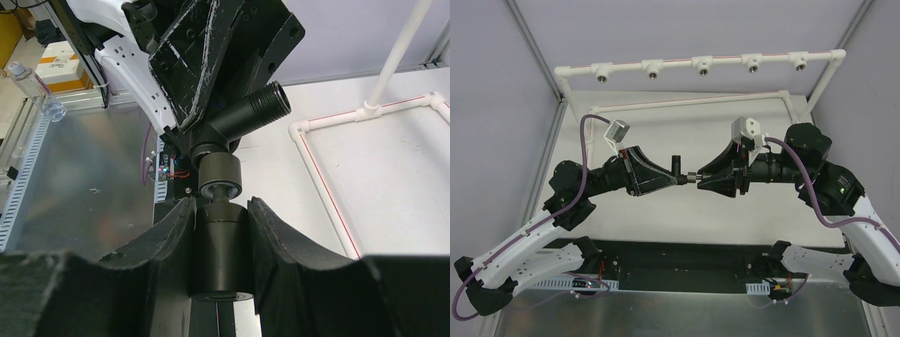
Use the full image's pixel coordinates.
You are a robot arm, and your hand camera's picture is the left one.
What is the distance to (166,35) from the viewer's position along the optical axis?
0.19m

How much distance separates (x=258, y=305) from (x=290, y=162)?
22.54 inches

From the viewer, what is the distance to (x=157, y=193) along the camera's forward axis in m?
0.64

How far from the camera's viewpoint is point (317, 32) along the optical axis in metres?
0.74

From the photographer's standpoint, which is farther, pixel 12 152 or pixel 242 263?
pixel 12 152

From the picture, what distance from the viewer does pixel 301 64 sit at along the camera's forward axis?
816 mm

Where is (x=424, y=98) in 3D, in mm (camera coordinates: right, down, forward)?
(513, -190, 701)

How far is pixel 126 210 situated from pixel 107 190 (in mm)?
82

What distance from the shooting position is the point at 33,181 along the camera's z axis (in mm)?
694

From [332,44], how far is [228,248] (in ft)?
2.69

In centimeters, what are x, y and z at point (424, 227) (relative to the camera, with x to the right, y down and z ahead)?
(40.2, 11.3, 55.0)

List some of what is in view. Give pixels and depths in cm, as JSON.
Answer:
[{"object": "metal sheet", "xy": [77, 182], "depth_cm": 67.9}, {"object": "threaded stem", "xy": [261, 107], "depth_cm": 14.4}, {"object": "short stubby black cylinder", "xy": [221, 245], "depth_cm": 11.7}]

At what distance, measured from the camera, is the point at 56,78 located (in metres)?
1.15

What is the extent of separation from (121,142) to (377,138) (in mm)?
662

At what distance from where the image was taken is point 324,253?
75 mm

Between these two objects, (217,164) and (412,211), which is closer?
(217,164)

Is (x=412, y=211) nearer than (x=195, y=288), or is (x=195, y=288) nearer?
(x=195, y=288)

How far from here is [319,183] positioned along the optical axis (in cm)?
60.2
